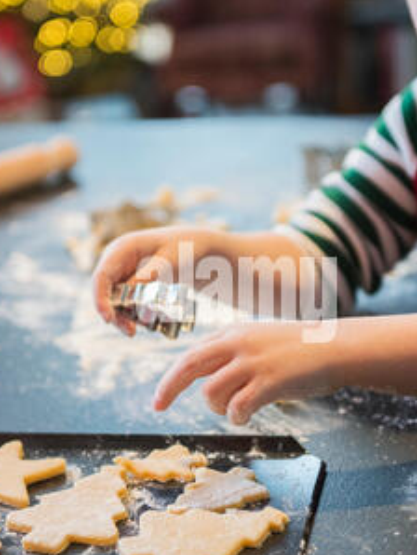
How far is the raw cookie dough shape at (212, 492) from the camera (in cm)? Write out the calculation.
Endpoints: (171, 504), (267, 500)
Physical size ≈ 6.4 cm
Size in pixels = sqrt((267 - 171)^2 + (504 - 500)^2) = 96 px
Focal length ≈ 940 px
Depth = focal length * physical size / size in pixels = 940 * 6.4 / 96 = 62.7 cm
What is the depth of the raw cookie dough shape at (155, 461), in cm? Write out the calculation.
Endpoints: (114, 462), (207, 462)
Physical size ≈ 6.5 cm
Size in pixels = 207 - 114 = 93 px
Depth = focal length * physical size / size in pixels = 940 * 6.5 / 93 = 65.7 cm
